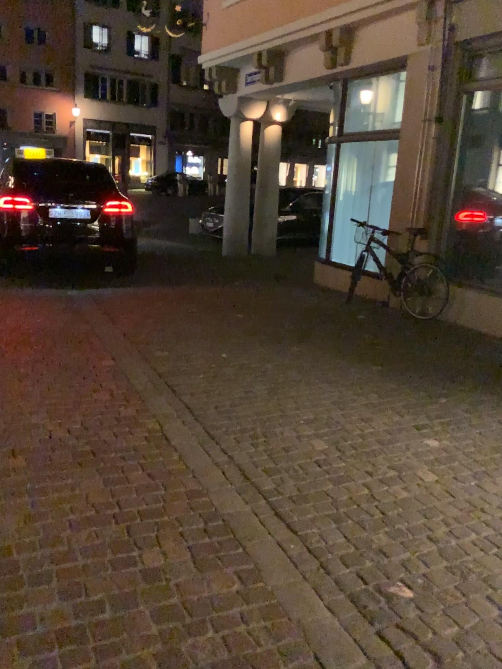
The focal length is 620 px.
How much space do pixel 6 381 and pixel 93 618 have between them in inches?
99.8

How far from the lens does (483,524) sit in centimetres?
273

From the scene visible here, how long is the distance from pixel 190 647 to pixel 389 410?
2.39 m

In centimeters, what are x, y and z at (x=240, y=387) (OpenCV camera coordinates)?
(-8, 38, 444)

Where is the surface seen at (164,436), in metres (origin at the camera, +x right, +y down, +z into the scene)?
(-0.49, 0.58, 3.52)

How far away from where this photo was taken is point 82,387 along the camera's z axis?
167 inches

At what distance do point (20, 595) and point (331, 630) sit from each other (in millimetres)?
1056

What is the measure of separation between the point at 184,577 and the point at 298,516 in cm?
66

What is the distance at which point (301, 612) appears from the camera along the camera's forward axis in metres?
2.16

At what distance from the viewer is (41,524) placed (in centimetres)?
254

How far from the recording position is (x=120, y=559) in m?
2.35

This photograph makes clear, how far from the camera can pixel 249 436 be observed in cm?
359

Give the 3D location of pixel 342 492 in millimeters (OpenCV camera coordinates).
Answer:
(438, 756, 2979)

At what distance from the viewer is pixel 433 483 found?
3.08 m

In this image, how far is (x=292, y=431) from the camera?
3.69 metres

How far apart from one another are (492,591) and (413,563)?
296 mm

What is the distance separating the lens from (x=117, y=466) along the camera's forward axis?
10.2ft
